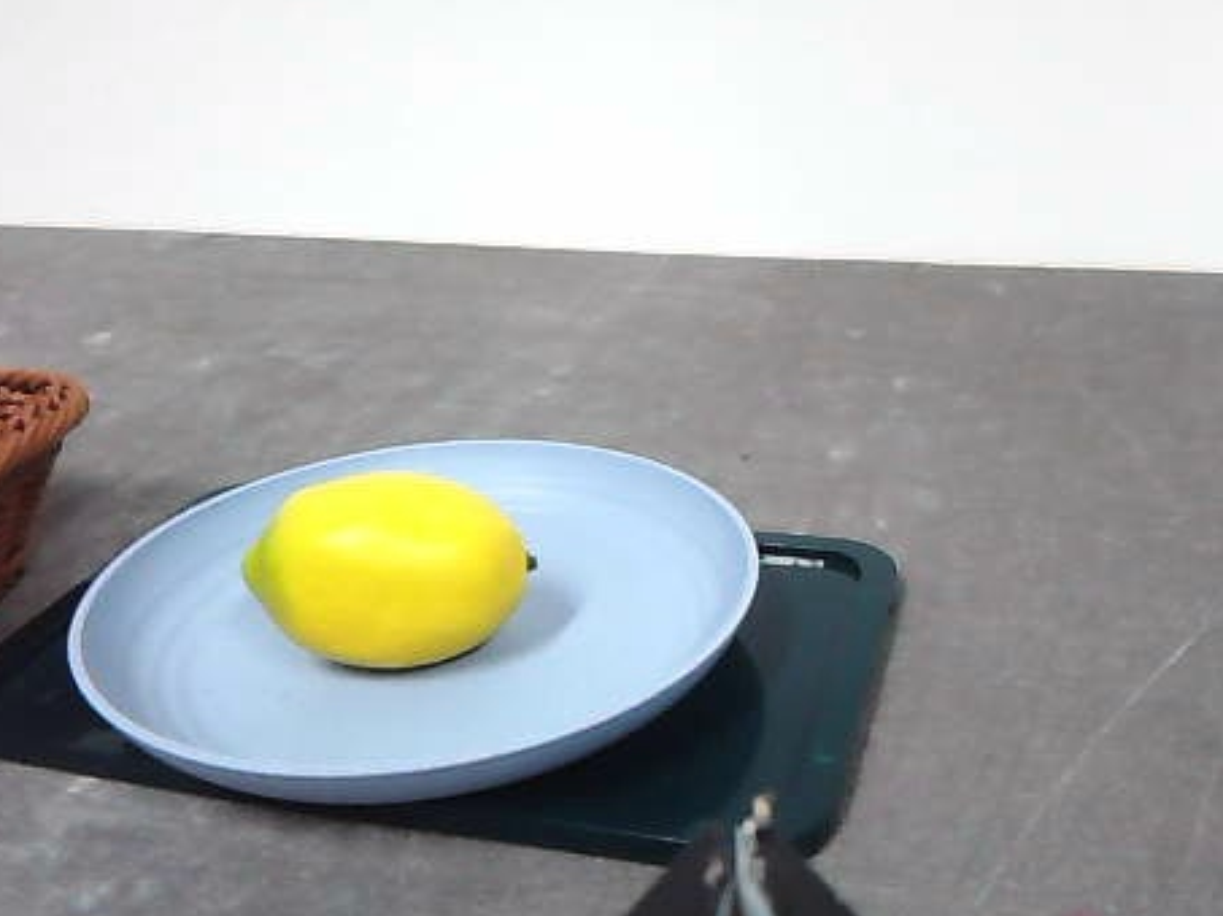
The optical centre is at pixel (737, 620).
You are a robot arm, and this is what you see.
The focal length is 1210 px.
- Report x, y, z in m for the yellow lemon, relative to the camera, with axes x right, y down, z forward.
= (-0.095, -0.014, 0.334)
